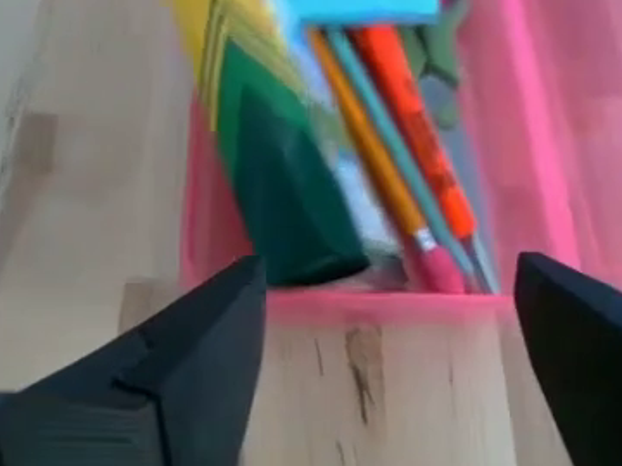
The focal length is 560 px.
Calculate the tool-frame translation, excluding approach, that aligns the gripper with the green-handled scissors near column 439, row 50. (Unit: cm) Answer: right 3.1 centimetres / up 2.3 centimetres
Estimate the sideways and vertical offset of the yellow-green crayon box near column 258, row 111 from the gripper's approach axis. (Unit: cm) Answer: left 3.1 centimetres / up 2.3 centimetres
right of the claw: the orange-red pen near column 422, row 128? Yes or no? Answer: yes
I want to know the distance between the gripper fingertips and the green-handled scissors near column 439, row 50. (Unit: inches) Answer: 6.2 inches
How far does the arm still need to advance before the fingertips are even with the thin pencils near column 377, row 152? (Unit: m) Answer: 0.112 metres
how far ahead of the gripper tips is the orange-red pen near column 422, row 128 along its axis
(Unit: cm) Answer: 12.2 centimetres
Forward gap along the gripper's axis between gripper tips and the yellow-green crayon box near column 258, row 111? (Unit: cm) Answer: 3.9 centimetres
